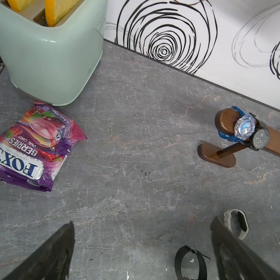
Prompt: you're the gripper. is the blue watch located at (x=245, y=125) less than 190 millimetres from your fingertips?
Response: nope

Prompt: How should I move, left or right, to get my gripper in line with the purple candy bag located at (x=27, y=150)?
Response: left

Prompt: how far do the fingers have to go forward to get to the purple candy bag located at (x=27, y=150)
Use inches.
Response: approximately 6.6 inches

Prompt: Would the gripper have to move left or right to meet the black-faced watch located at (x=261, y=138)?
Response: right

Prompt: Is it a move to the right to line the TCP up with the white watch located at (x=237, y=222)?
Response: yep

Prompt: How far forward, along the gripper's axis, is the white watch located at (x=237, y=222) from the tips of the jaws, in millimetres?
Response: approximately 217 millimetres

